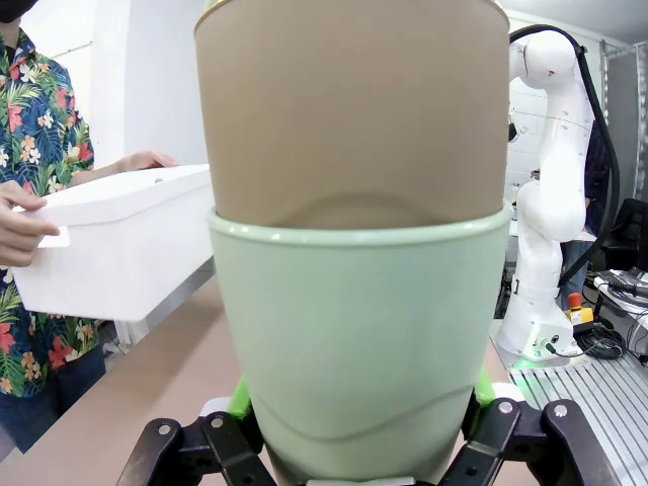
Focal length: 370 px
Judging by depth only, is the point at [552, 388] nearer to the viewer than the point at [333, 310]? no
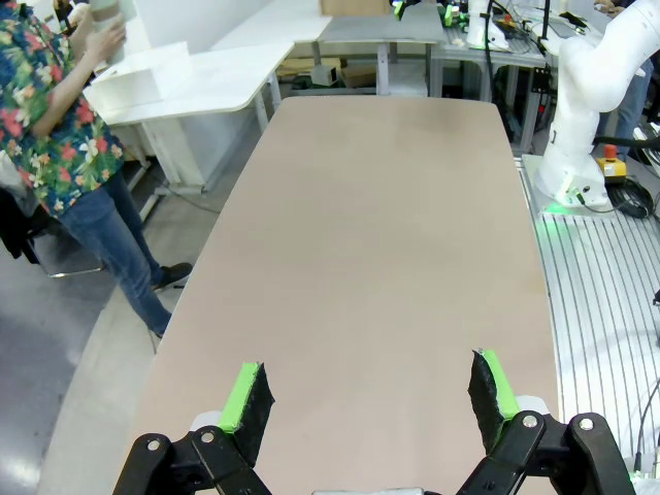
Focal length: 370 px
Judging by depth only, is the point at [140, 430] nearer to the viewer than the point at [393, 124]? yes
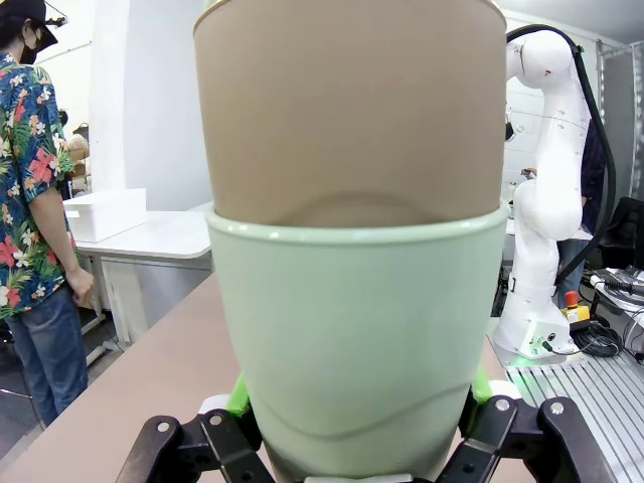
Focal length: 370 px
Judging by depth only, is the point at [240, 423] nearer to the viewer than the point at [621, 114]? yes
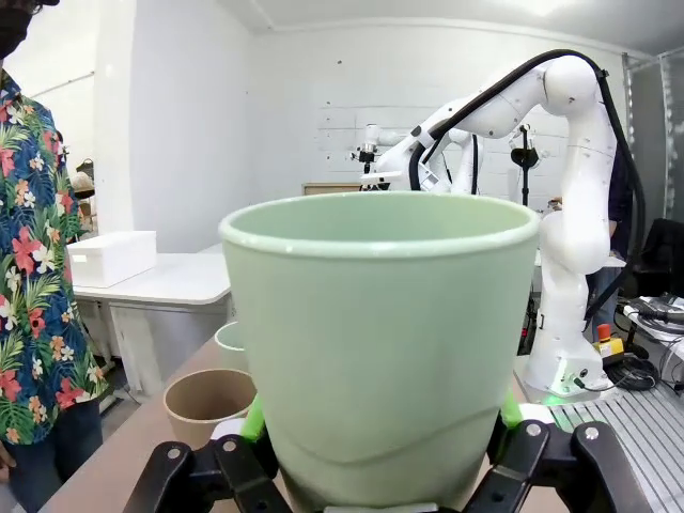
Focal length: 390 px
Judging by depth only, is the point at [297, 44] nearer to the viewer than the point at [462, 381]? no
